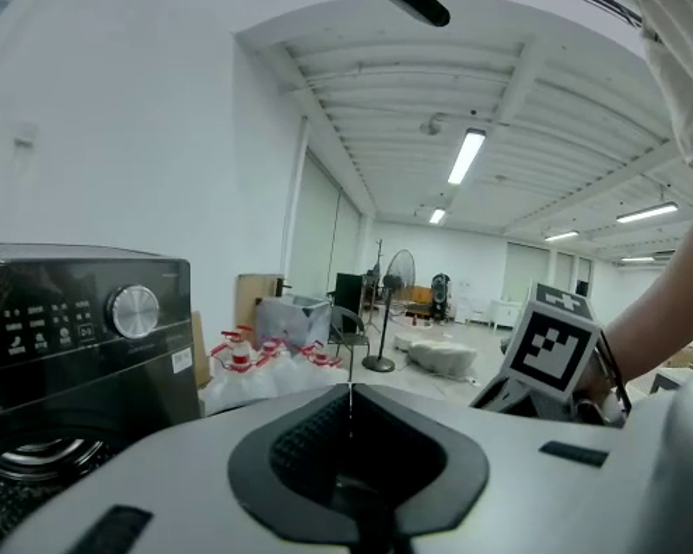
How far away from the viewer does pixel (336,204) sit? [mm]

Depth: 3672mm.

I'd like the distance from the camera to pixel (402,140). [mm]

Somewhere near 2481mm.

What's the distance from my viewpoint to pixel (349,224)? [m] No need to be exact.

4.48m, roughly.

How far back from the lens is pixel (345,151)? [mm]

I'd say 2990mm.

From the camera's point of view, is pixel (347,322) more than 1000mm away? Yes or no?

yes

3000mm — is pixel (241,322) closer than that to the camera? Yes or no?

yes

